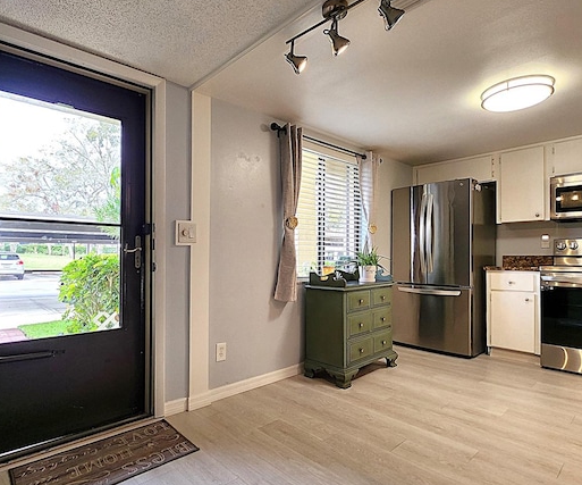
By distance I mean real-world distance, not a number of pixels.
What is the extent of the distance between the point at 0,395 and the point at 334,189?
3080 mm

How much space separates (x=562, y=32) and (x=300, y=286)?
7.74 feet

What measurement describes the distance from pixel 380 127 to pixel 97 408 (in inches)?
122

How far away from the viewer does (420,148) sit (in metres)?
3.95

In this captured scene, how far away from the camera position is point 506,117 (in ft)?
10.0

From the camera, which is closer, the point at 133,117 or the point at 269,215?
the point at 133,117

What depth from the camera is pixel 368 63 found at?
2.15m

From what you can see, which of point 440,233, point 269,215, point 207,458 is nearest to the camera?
point 207,458

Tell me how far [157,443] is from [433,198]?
3.43 meters

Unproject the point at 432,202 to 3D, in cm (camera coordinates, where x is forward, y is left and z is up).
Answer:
(394, -152, 42)

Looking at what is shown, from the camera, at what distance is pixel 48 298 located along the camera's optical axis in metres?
1.95

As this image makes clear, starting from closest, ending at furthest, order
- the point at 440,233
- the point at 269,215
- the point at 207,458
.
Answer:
the point at 207,458 → the point at 269,215 → the point at 440,233

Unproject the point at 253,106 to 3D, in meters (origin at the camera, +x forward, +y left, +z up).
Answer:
(2.79, 0.29, 1.05)

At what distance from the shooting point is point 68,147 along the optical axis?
2.06 meters

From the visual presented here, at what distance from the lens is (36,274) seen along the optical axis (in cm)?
191

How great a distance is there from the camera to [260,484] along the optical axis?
160 cm

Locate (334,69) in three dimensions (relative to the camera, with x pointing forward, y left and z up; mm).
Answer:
(2232, -257, 1046)

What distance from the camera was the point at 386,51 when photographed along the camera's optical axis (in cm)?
204

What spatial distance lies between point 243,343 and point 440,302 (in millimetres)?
2266

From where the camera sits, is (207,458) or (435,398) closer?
(207,458)

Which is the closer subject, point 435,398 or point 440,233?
point 435,398

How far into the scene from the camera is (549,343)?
341 cm

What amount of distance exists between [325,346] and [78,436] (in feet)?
6.06
